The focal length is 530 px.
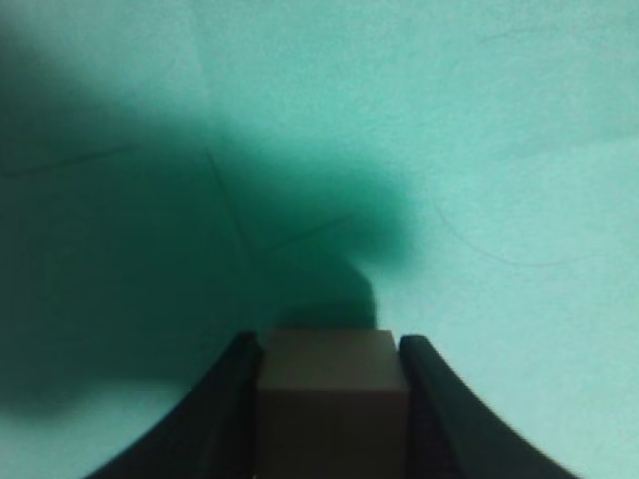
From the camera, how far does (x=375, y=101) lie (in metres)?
0.13

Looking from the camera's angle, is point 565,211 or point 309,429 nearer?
point 309,429

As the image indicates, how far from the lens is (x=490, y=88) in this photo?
13.0 centimetres

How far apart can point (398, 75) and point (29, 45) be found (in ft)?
0.27

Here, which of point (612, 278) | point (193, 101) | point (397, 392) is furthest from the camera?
point (612, 278)

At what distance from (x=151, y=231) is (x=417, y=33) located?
79 millimetres

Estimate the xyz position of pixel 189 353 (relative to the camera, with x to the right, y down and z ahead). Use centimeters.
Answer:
(-3.1, 2.7, 13.2)

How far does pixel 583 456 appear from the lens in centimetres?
15.1

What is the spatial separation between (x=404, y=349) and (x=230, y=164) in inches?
2.26

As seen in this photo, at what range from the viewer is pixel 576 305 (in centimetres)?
14.3

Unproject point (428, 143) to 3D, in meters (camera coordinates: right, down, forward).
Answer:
(0.027, -0.024, 0.130)

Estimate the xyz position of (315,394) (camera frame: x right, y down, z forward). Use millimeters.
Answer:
(-1, 28, 100)

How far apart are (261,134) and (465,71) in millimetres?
52

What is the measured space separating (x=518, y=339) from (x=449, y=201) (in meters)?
0.04

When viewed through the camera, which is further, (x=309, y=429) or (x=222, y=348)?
(x=222, y=348)

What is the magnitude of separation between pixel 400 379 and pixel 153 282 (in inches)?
2.43

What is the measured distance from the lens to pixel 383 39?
12.5cm

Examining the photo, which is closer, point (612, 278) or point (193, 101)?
point (193, 101)

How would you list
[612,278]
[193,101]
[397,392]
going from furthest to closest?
[612,278], [193,101], [397,392]

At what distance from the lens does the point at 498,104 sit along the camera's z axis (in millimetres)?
131

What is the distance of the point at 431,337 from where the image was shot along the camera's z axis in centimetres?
13.9

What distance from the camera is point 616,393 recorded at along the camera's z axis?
0.15 metres

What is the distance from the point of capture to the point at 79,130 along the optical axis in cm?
12.0
